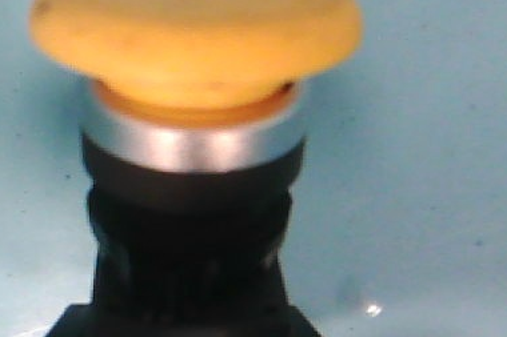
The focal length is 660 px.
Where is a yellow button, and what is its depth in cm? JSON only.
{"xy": [196, 91], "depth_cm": 7.8}
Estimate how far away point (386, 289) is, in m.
0.16
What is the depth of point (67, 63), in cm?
8.2
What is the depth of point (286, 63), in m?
0.08
